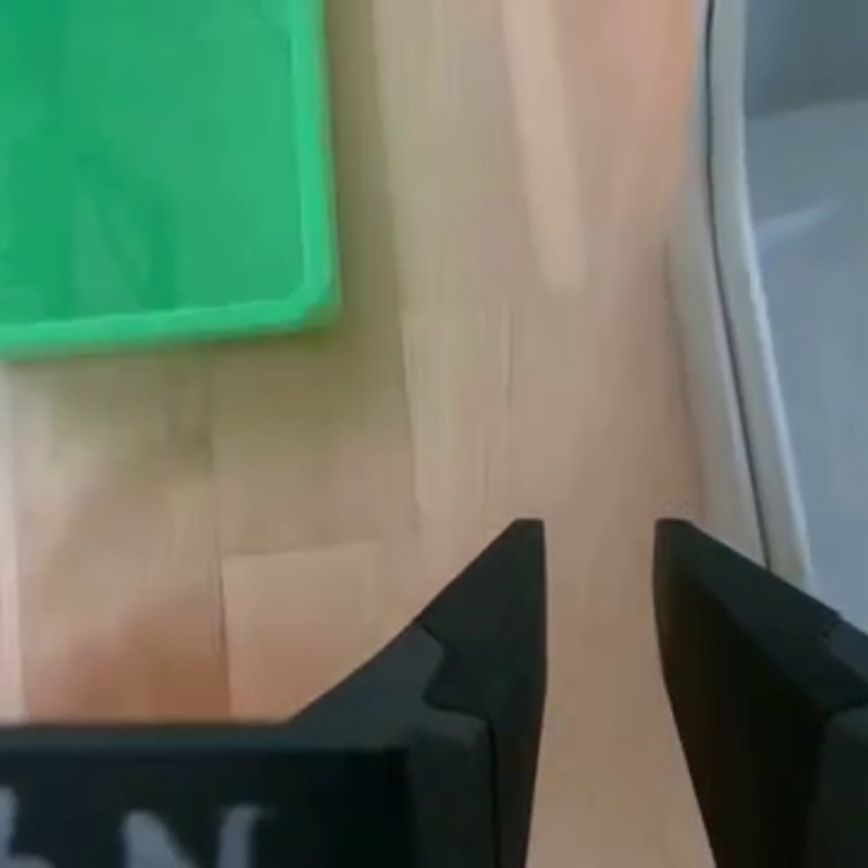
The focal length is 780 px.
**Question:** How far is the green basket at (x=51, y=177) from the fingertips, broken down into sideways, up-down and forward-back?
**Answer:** 130 mm left, 49 mm up, 105 mm forward

